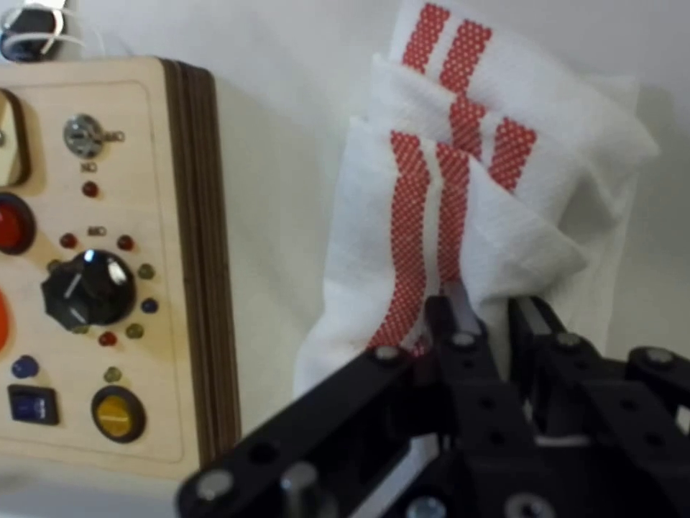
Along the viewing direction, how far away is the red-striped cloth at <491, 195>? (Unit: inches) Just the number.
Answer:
5.5
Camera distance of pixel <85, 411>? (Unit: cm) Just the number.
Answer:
21.6
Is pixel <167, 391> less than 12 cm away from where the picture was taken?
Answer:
No
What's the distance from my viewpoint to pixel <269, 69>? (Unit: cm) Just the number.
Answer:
19.4
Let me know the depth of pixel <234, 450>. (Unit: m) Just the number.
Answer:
0.092
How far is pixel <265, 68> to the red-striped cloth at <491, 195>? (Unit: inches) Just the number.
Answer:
4.0
